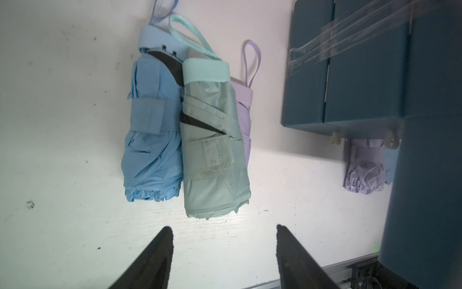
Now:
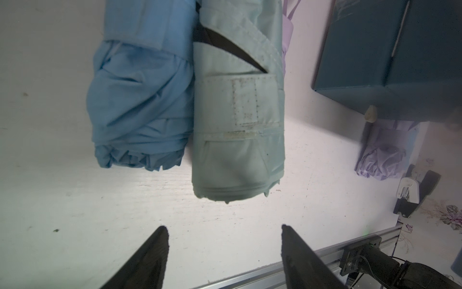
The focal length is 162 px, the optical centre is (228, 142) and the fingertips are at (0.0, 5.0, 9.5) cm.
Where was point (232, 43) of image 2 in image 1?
[200, 121]
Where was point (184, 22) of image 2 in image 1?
[174, 111]
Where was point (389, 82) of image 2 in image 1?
[325, 121]
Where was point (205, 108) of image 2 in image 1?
[187, 160]
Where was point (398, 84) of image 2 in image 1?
[331, 122]
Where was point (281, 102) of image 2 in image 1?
[238, 149]
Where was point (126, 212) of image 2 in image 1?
[143, 234]
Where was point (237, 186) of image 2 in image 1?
[211, 207]
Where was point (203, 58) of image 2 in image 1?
[184, 131]
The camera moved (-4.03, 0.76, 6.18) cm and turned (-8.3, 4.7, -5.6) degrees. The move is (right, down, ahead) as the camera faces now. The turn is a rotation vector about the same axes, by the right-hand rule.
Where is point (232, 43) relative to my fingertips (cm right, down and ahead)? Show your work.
Match in image 1: (200, 121)
Lens distortion: small
With the camera's turn undone = (200, 121) rotated by (8.3, -4.7, 5.6) degrees = (188, 92)
Parallax in y = 92 - 43 = 49 px
Pixels from centre = 92 - 142 = -50 px
Depth = (focal length * move down - pixels from centre * move ahead) / parallax = (162 * 0.76 - (-50) * 6.18) / 49 = (123.12 - (-309)) / 49 = 432.12 / 49 = 8.8 cm
Right of the camera: about 0.2 cm
Down from the camera: about -5.0 cm
From the fingertips = (right, down, depth) - fingertips = (0.2, -5.0, 8.8) - (0.0, 5.0, 9.5) = (0.2, -10.0, -0.7) cm
Between the fingers? no
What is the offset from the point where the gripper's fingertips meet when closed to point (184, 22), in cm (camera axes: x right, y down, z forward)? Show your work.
Match in image 1: (174, 111)
Lens distortion: small, but non-square pixels can throw off triangulation
Estimated depth: about 9.9 cm
Right of the camera: about -2.7 cm
Down from the camera: about -6.8 cm
From the fingertips = (right, down, depth) - fingertips = (-2.7, -6.8, 9.9) - (0.0, 5.0, 9.5) = (-2.7, -11.8, 0.4) cm
Between the fingers? no
